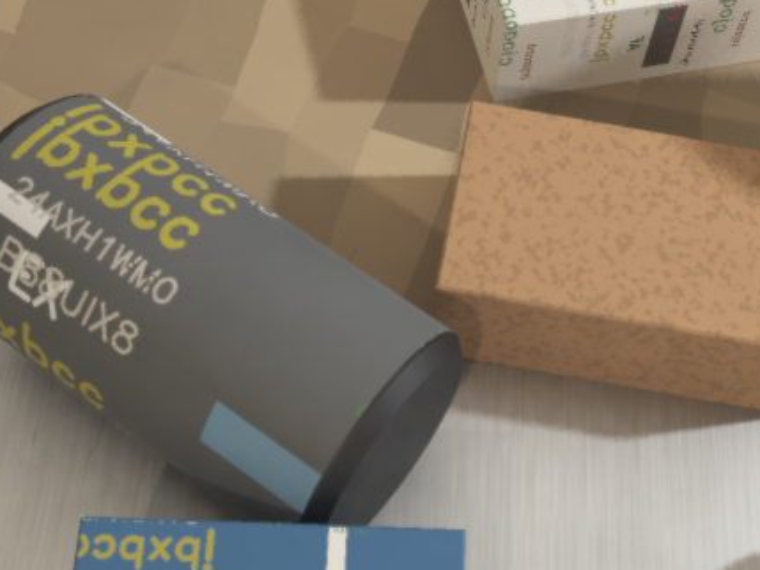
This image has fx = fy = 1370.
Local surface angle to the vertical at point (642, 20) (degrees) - 0°
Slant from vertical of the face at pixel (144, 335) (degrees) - 52°
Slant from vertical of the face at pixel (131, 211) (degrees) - 89°
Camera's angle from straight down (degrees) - 29°
